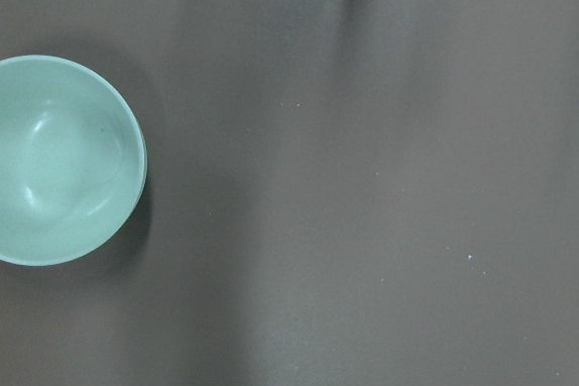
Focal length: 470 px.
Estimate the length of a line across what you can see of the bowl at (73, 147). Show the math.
Actual size ≈ 12.7 cm
Opposite edges: (73, 62), (73, 259)
Size in pixels = 259 − 62 = 197 px
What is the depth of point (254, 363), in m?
0.365
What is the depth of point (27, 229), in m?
0.332
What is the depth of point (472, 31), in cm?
37.7
